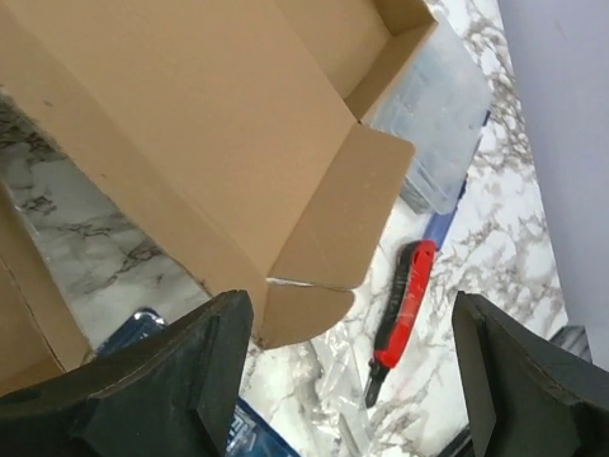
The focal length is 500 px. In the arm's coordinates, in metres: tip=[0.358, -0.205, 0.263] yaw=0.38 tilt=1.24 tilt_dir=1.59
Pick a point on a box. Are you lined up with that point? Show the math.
Box: pixel (147, 51)
Going straight down, the gripper lands at: (89, 326)
Error right in the image ~ -0.015 m, ignoring height (the point only appears right of the landing spot because of the viewpoint)
Error up in the image ~ 0.147 m
Image right, in the arm's axes = (cos(yaw), sin(yaw)) = (cos(0.38), sin(0.38)) = (0.929, 0.371)
Image up, in the arm's axes = (-sin(yaw), cos(yaw)) = (-0.371, 0.929)
Move = error right * image right + error up * image up = -0.015 * (0.929, 0.371) + 0.147 * (-0.371, 0.929) = (-0.068, 0.131) m
Goal = tip + move = (0.358, -0.205) + (-0.068, 0.131) = (0.290, -0.074) m
Length of the move = sqrt((-0.068)**2 + 0.131**2) = 0.148 m
Lined up (within 0.02 m)? 0.148 >= 0.02, so no
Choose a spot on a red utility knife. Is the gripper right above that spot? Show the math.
Red utility knife: pixel (415, 259)
Going straight down, the gripper lands at: (89, 326)
Error right in the image ~ 0.299 m
Error up in the image ~ 0.079 m
Image right, in the arm's axes = (cos(yaw), sin(yaw)) = (cos(0.38), sin(0.38)) = (0.929, 0.371)
Image up, in the arm's axes = (-sin(yaw), cos(yaw)) = (-0.371, 0.929)
Move = error right * image right + error up * image up = 0.299 * (0.929, 0.371) + 0.079 * (-0.371, 0.929) = (0.248, 0.184) m
Goal = tip + move = (0.358, -0.205) + (0.248, 0.184) = (0.606, -0.021) m
Length of the move = sqrt(0.248**2 + 0.184**2) = 0.309 m
Lined up (within 0.02 m)? 0.309 >= 0.02, so no
